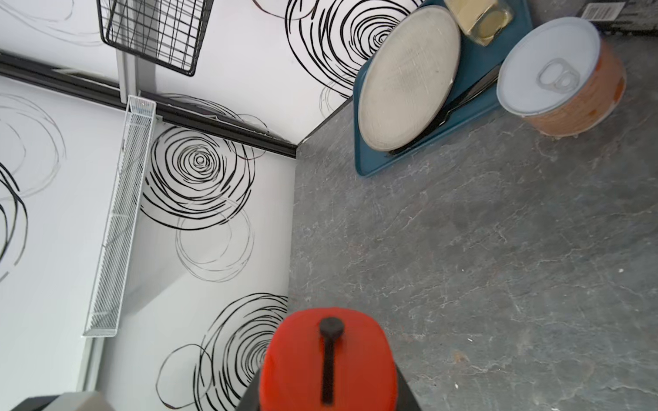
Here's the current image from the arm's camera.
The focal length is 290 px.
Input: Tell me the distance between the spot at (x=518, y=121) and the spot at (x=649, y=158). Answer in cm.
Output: 11.3 centimetres
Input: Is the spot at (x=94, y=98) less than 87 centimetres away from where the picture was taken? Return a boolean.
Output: true
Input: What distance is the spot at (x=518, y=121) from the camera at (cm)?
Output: 32.2 centimetres
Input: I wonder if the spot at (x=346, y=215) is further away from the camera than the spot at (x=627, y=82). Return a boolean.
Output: true
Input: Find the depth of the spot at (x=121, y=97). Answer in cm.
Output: 64.1 centimetres
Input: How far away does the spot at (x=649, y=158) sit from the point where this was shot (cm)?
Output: 23.1 centimetres
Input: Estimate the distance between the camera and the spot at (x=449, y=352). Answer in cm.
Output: 34.4 centimetres
